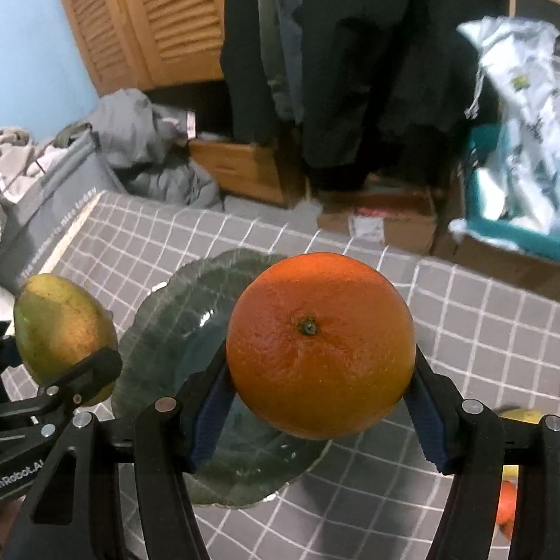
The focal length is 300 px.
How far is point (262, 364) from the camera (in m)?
0.083
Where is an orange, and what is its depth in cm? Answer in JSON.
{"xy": [321, 339], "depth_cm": 8.2}
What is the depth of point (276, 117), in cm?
52.7
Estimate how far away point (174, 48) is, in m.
0.537
